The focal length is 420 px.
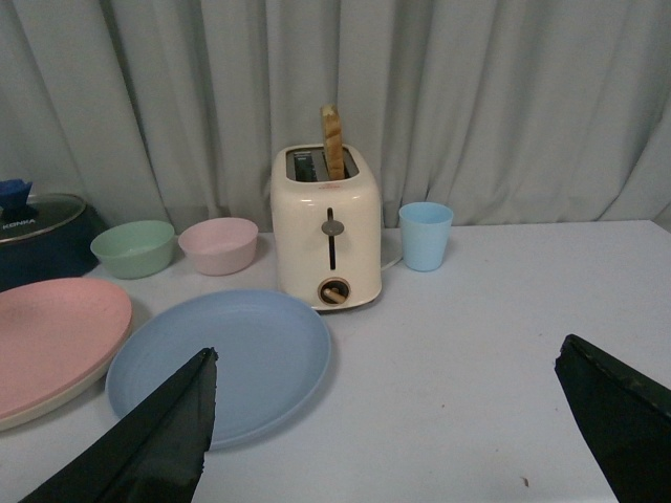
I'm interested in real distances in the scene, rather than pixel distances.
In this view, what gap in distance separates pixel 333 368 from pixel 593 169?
549 mm

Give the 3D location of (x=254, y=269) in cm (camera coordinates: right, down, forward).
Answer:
(-12.4, 2.0, 63.3)

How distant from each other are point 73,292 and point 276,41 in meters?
0.425

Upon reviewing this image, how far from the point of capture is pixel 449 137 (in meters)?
0.628

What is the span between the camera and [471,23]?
53.8 cm

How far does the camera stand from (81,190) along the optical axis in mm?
671

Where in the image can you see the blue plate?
(221, 356)

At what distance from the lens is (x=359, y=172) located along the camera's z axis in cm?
52.2

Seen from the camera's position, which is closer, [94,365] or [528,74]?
[94,365]

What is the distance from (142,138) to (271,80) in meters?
0.231

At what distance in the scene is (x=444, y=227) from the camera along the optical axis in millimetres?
574

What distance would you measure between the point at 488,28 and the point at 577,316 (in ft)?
1.278

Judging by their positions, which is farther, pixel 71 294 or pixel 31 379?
pixel 71 294

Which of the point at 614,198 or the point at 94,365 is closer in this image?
the point at 94,365

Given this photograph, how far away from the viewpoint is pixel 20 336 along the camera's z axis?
19.69 inches

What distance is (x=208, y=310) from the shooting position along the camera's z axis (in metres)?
0.524

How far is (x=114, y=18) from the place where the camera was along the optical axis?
549mm

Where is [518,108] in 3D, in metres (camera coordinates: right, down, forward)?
(0.272, -0.222, 0.620)
